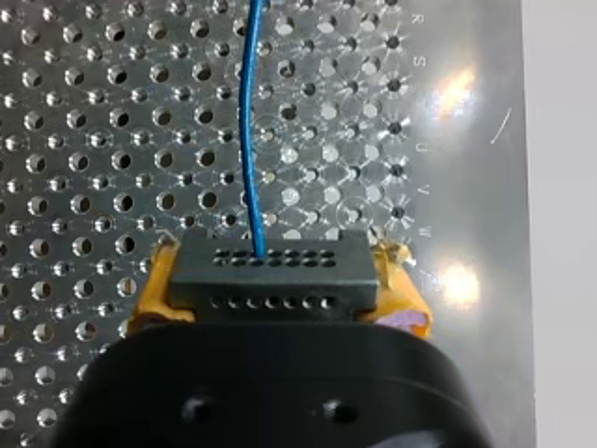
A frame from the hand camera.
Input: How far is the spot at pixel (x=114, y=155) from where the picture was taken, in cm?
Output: 26.3 cm.
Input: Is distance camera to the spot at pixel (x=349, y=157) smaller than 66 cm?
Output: Yes.
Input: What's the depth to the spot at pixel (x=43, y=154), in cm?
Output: 26.1 cm.
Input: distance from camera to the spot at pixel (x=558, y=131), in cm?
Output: 27.8 cm.
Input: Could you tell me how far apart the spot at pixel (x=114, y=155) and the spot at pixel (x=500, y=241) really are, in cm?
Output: 18.9 cm.
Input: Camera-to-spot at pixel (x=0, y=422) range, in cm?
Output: 25.9 cm.
